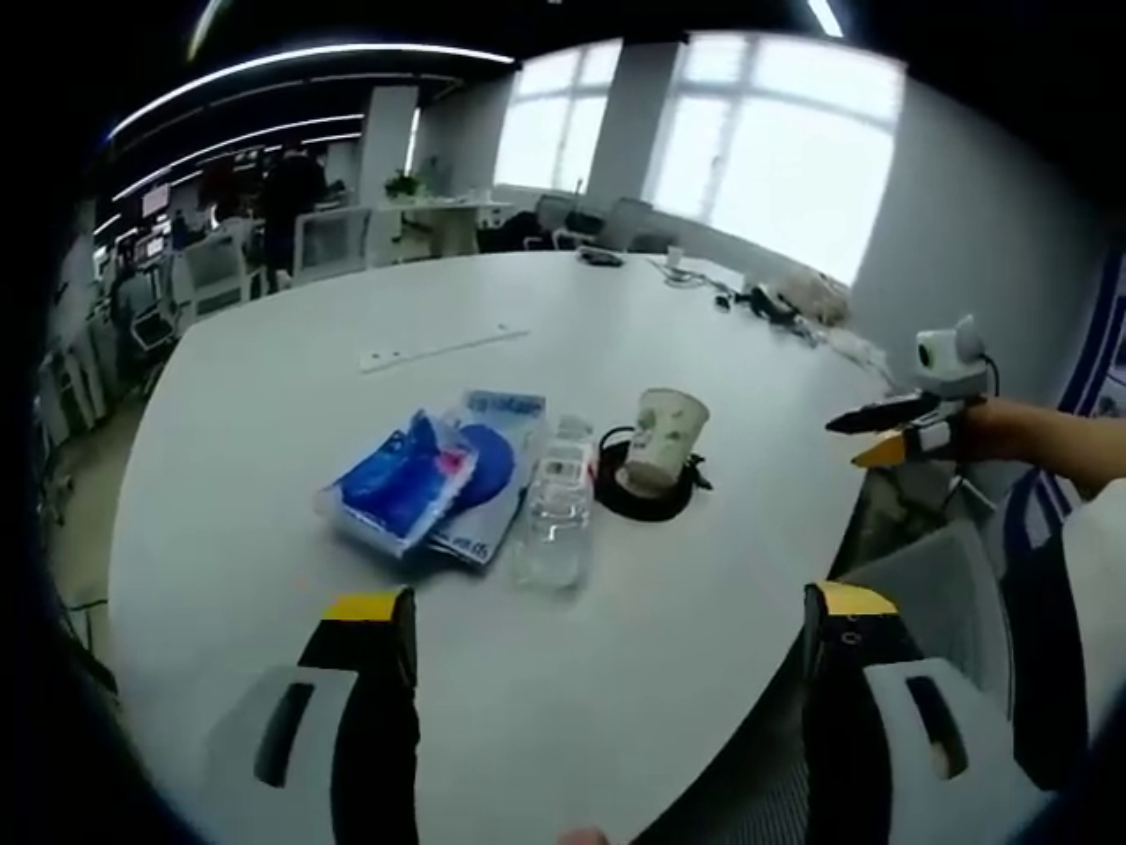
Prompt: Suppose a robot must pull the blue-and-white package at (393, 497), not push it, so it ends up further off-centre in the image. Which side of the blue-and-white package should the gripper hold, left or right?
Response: left

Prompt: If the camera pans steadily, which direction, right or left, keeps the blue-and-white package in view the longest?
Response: left

